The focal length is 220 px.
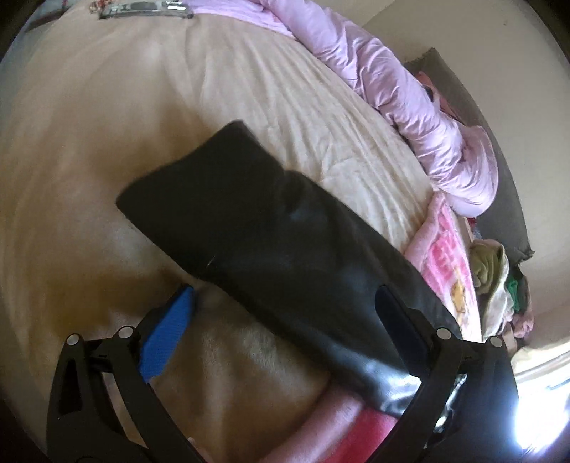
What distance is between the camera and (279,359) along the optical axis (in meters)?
0.11

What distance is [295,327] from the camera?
108 millimetres

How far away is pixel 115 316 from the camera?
0.07 meters

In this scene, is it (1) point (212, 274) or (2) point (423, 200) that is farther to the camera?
(2) point (423, 200)

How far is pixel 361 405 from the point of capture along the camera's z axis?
11.4 centimetres

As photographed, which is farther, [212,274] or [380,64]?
[380,64]

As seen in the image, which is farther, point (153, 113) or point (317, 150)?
point (317, 150)

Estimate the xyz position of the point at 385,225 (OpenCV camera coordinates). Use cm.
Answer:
(12.6, -0.1, 25.4)

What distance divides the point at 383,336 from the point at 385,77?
55.5 cm

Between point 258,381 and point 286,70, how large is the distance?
1.192ft

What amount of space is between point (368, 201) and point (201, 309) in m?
0.21

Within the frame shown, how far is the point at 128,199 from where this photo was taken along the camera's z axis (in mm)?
83

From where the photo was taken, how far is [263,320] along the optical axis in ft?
0.35

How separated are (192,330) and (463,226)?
129.2 centimetres

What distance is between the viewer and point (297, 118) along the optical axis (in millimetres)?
226

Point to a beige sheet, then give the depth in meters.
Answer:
(106, 142), 0.095 meters

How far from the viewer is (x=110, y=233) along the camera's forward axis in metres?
0.09

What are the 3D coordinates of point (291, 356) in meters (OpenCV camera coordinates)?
(0.005, 0.080, 0.118)
